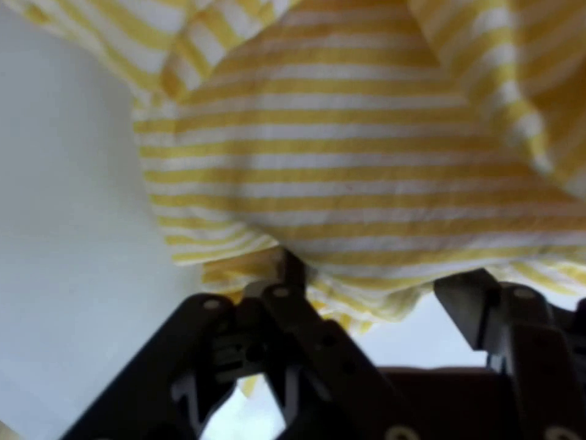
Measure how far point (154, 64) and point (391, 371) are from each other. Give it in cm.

10.6 centimetres

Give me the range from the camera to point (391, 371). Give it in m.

0.097 metres

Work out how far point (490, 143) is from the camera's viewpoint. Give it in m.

0.125 metres

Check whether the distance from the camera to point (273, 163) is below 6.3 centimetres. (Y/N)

N

